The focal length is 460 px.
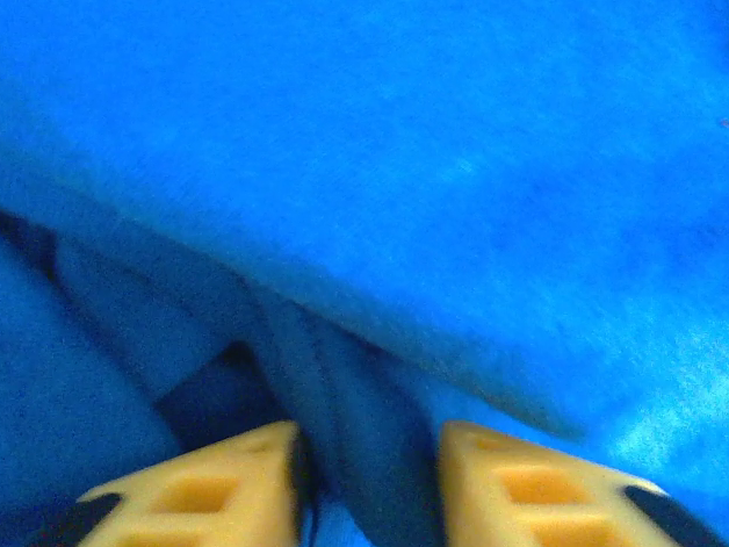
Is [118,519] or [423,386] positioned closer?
[118,519]

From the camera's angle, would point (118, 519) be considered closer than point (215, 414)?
Yes

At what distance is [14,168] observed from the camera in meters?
0.074

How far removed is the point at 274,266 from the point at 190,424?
33 mm

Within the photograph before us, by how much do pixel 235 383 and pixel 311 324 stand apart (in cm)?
1.9

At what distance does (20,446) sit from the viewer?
6.9 centimetres

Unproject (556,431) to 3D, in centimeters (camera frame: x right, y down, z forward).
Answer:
(3.8, 3.2, 9.1)

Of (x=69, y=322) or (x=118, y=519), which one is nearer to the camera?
(x=118, y=519)

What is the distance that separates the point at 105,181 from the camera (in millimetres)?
75

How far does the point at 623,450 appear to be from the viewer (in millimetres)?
97

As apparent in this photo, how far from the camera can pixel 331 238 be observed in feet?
0.254

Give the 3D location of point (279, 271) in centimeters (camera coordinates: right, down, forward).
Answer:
(-1.4, 0.0, 7.5)

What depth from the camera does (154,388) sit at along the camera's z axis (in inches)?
3.11

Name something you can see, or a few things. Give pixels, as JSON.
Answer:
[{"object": "cloth", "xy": [456, 170]}]

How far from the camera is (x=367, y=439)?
79 mm

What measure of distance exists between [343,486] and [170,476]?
1.14 inches

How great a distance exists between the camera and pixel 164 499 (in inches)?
2.48

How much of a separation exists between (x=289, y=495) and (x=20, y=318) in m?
0.054
